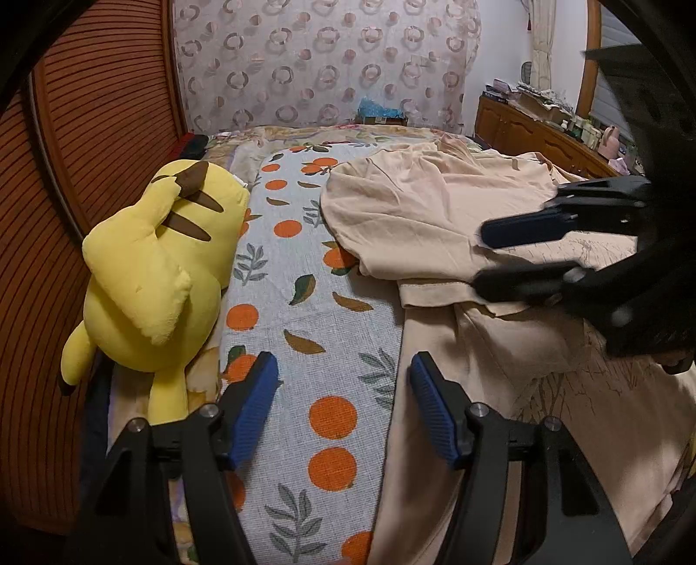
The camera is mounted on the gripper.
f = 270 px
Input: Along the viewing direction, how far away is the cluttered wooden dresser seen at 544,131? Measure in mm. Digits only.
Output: 1130
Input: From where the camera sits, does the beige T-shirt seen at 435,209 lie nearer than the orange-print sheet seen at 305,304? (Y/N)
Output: N
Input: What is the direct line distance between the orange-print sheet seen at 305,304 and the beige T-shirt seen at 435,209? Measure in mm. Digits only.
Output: 124
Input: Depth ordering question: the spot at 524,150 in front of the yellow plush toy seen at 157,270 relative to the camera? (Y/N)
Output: N
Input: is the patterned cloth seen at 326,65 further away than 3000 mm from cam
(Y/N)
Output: N
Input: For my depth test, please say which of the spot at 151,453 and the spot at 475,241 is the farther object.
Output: spot at 475,241
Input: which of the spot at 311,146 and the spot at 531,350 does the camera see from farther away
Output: spot at 311,146
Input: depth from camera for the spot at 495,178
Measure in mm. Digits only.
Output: 252
